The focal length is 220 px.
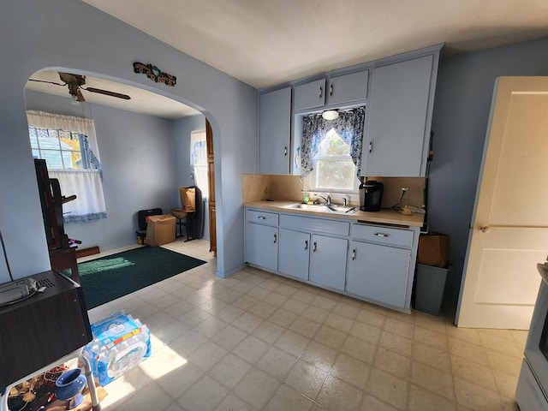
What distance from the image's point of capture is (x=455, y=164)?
2145 mm

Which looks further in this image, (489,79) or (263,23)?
(489,79)

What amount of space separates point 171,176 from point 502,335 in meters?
5.29

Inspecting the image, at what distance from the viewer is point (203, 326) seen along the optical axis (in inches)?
75.4

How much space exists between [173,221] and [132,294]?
192 centimetres

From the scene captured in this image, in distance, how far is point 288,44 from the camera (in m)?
1.87

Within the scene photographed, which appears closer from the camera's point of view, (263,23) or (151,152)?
(263,23)

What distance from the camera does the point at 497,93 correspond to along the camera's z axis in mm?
1581

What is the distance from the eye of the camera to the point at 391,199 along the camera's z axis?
2430 mm

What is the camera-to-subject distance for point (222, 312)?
6.89 feet

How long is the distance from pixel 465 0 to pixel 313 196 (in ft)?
6.92

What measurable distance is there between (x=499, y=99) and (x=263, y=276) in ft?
9.02

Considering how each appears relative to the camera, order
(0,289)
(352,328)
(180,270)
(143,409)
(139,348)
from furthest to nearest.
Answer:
(180,270) → (352,328) → (139,348) → (143,409) → (0,289)

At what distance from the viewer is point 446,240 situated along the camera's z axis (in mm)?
1971

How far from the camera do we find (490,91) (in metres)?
1.96

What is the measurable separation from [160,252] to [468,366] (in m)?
3.94

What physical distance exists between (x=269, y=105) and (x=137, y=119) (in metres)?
2.74

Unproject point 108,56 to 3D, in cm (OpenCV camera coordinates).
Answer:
(-116, -105, 153)

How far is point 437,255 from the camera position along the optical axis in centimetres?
198

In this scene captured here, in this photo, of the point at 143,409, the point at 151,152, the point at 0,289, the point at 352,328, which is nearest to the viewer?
the point at 0,289

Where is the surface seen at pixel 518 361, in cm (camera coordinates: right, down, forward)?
(176, 112, 156)

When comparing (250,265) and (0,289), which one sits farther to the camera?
(250,265)

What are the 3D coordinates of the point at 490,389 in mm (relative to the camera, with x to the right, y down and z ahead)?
(1357, 1153, 1366)
